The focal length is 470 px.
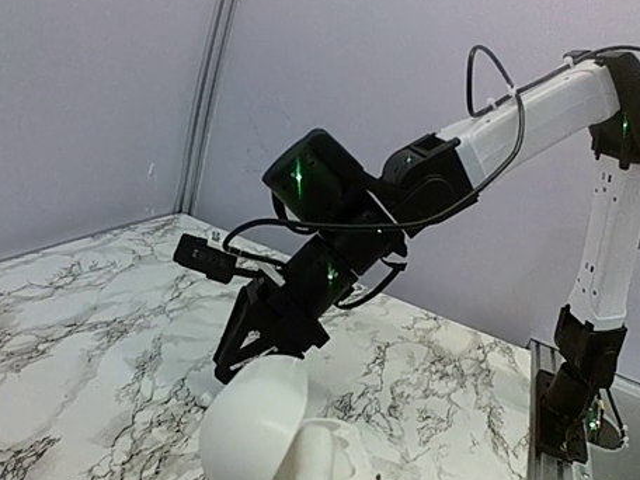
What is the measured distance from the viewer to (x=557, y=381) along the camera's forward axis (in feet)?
1.740

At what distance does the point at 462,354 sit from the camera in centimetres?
64.3

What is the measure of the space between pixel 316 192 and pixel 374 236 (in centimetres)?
6.2

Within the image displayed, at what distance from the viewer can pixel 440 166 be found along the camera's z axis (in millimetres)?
382

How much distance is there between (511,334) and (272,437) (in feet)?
2.569

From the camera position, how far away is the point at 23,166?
587mm

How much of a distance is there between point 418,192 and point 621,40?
0.522m

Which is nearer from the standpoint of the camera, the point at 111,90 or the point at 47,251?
the point at 47,251

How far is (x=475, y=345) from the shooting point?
2.234ft

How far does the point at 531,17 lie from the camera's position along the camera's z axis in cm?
64.9

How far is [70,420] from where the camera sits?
0.352 metres

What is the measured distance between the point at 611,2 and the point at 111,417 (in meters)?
0.863

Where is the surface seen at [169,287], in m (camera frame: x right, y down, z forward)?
(-0.208, 0.064, 0.630)

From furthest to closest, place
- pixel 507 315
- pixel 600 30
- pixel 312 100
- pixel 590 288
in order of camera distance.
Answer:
pixel 312 100
pixel 507 315
pixel 600 30
pixel 590 288

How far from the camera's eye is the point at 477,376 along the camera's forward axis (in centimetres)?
59.5

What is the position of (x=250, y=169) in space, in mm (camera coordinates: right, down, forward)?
(-135, -139, 913)

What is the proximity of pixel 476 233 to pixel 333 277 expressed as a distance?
0.432 meters

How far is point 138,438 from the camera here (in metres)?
0.361

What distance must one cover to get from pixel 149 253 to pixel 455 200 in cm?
50.4

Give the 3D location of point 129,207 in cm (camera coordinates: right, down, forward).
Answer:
(-35.2, -6.3, 83.0)

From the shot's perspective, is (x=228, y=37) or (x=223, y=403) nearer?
(x=223, y=403)

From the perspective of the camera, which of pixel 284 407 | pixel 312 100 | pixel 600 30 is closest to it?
pixel 284 407

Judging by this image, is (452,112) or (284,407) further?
(452,112)
